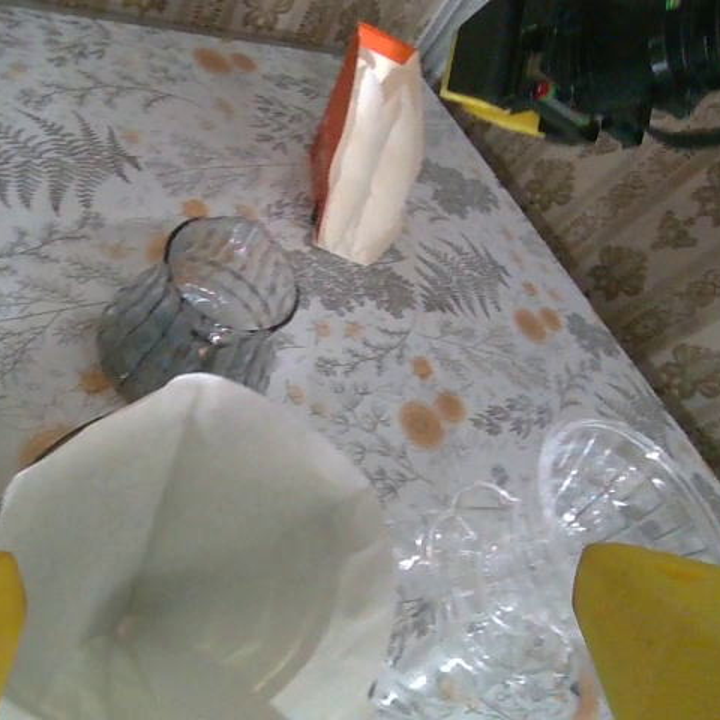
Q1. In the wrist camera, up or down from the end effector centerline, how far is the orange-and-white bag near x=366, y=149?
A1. up by 0.022 m

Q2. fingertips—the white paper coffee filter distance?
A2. 0.099 m

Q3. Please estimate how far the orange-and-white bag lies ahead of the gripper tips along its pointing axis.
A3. 0.410 m

